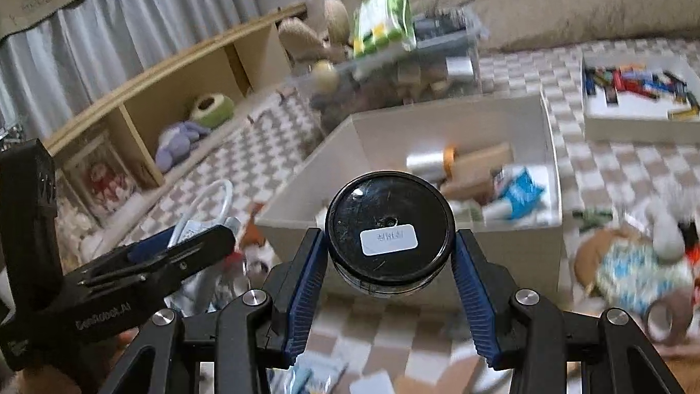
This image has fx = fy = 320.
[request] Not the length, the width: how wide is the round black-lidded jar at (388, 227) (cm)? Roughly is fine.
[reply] Approx. 5 cm
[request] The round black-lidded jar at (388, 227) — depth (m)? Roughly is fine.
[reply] Approx. 0.11 m
